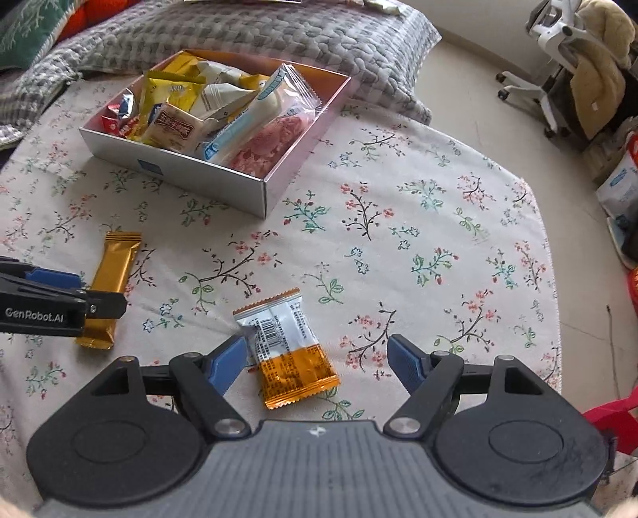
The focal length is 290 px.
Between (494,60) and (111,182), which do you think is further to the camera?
(494,60)

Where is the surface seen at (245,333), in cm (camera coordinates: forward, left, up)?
(19.5, 4.8, -4.2)

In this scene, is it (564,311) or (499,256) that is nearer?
(499,256)

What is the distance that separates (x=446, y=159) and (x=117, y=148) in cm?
36.1

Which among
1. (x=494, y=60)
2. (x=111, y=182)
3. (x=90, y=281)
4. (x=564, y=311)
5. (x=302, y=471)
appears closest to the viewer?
(x=302, y=471)

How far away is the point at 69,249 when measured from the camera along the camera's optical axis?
0.210 m

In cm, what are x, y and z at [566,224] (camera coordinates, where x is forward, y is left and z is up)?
(81.3, -94.9, 17.5)

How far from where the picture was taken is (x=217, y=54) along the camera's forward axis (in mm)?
298

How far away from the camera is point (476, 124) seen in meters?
0.959

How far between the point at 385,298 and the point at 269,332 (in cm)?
9.3

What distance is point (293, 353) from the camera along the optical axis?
0.613 feet

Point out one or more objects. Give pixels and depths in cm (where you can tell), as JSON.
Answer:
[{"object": "white office chair", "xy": [555, 52]}, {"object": "silver-orange packet", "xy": [288, 347], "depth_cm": 18.7}, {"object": "floral cloth", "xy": [419, 208], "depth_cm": 26.8}, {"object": "grey checked quilt", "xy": [280, 36], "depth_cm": 29.5}]

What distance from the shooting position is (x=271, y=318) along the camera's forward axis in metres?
0.192

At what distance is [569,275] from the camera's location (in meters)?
0.713

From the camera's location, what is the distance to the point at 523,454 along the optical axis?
3.9 cm

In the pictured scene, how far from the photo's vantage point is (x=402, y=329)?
215 mm

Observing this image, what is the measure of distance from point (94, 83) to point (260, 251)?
454 mm

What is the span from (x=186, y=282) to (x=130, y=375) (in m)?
0.145
